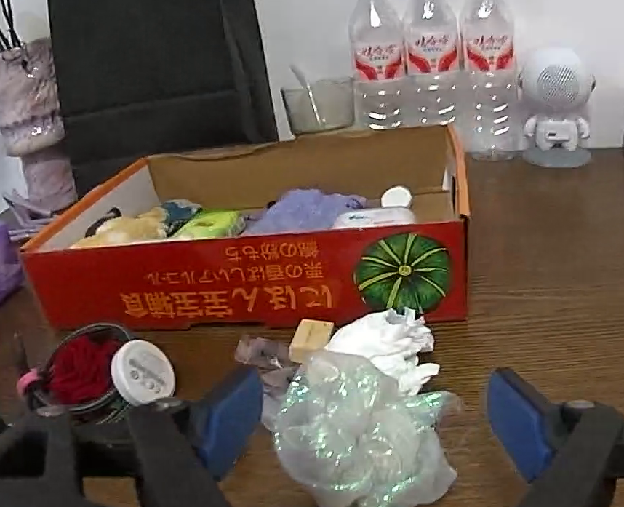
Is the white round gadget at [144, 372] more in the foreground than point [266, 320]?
yes
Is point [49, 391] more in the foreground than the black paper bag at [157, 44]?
yes
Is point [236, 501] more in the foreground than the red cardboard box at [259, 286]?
yes
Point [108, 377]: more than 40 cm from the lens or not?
no
